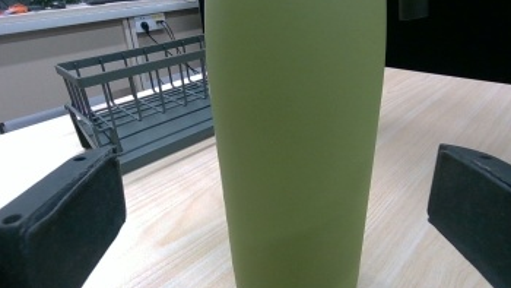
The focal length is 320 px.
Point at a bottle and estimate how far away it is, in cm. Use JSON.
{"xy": [295, 124], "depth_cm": 10.4}
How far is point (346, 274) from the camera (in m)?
0.147
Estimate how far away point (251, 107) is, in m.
0.105
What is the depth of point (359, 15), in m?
0.094
